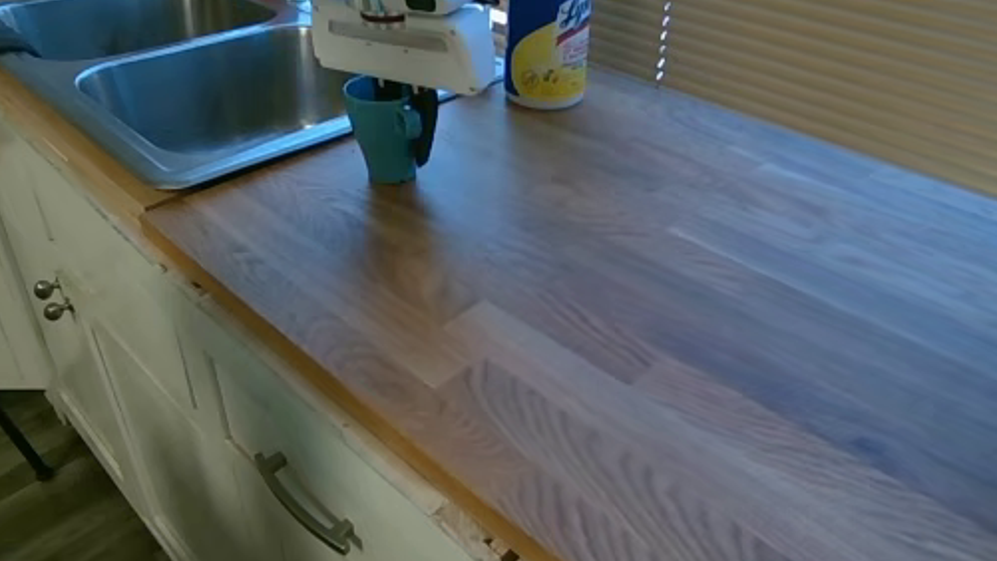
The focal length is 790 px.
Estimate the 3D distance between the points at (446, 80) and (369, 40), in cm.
9.1
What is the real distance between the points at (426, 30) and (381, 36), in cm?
6.0
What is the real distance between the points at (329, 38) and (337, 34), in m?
0.013
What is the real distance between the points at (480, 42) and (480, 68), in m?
0.022
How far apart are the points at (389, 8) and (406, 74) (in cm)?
7.4
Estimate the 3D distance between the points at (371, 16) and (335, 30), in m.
0.069
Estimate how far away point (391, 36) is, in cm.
73.2
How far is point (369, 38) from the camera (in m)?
0.746
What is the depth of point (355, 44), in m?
0.760
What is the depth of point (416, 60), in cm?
72.6
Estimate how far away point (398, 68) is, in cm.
74.4
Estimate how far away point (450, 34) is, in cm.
68.5
